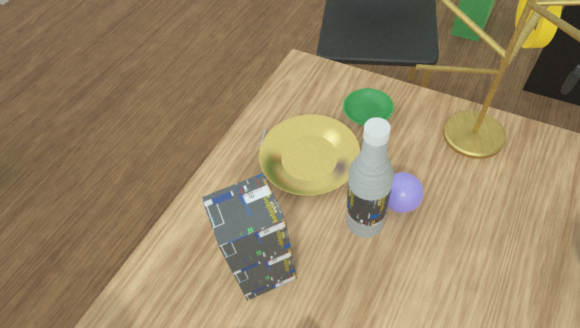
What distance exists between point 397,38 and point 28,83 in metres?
1.97

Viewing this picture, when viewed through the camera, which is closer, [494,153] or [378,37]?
[494,153]

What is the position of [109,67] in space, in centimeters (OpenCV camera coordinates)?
(-99.8, -53.4, 232.7)

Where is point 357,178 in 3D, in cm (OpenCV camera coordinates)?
(8.7, 1.9, 54.6)

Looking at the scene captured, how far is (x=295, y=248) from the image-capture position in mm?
657

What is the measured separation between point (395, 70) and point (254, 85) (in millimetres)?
719

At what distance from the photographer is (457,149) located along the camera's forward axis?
28.60 inches

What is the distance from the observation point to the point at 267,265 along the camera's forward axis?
21.66 inches

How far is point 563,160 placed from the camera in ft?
2.33

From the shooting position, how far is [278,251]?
20.93 inches

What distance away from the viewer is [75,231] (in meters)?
1.74

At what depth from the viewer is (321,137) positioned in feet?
2.54

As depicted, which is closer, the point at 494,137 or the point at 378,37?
the point at 494,137

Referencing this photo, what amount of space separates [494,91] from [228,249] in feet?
1.56

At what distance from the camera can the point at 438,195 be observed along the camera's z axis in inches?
27.20

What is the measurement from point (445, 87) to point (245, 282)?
5.767 ft

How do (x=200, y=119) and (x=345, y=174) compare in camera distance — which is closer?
(x=345, y=174)
